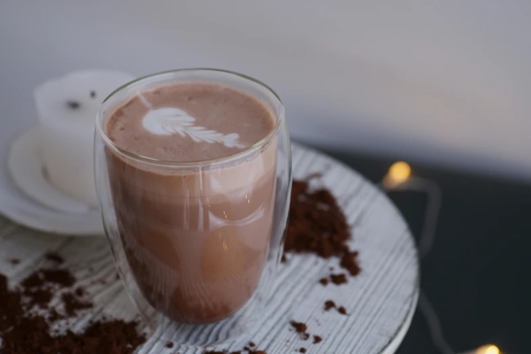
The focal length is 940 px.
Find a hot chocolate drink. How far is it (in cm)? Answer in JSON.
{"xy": [194, 197], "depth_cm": 38.4}
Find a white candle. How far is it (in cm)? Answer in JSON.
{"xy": [73, 127], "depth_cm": 47.6}
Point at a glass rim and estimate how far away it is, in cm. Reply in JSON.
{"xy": [192, 163], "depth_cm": 37.5}
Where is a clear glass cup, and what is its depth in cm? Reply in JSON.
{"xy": [196, 222], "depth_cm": 39.1}
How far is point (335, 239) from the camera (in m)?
0.484
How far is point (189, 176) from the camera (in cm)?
37.9
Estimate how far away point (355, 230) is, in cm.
49.3
